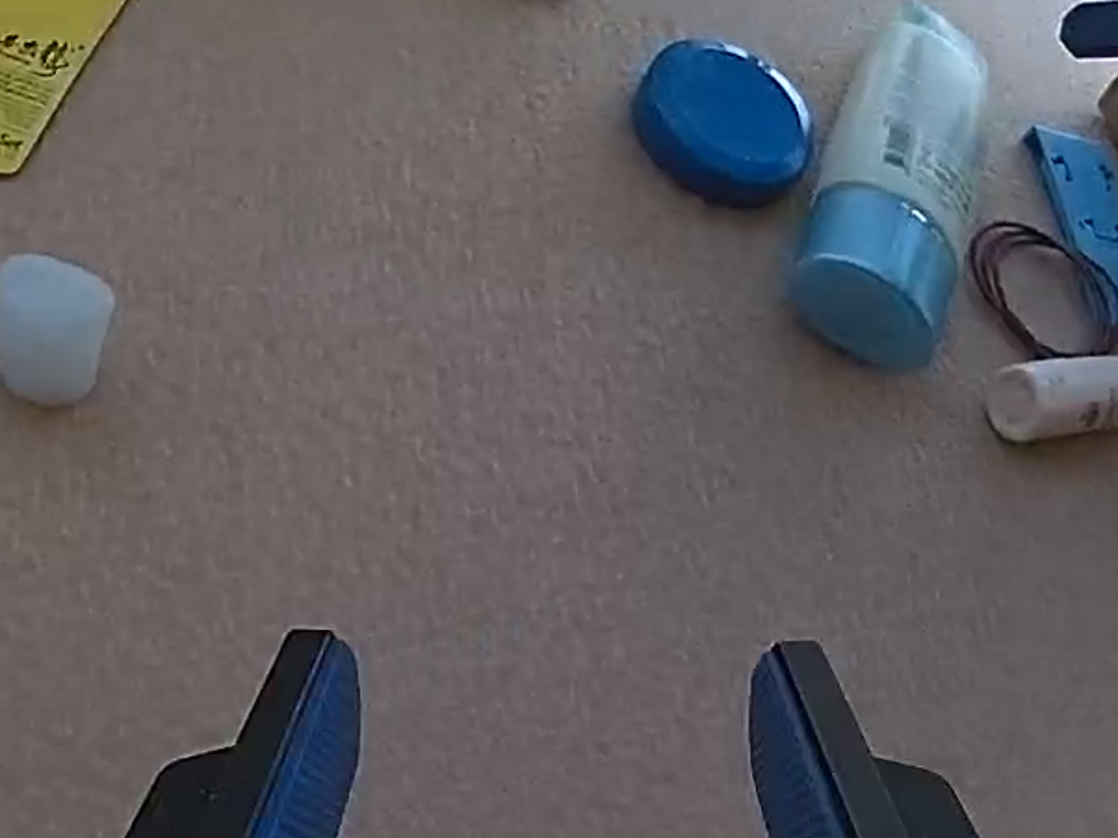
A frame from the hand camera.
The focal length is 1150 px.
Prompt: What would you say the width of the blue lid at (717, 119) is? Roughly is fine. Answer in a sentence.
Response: To grasp the blue lid at (717, 119), the gripper must open about 2 inches.

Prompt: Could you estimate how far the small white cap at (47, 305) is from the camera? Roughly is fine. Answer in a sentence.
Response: Seen from the camera, the small white cap at (47, 305) lies at a depth of 7 inches.

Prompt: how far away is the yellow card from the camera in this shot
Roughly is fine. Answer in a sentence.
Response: Relative to the camera, the yellow card sits at a depth of 10 inches.

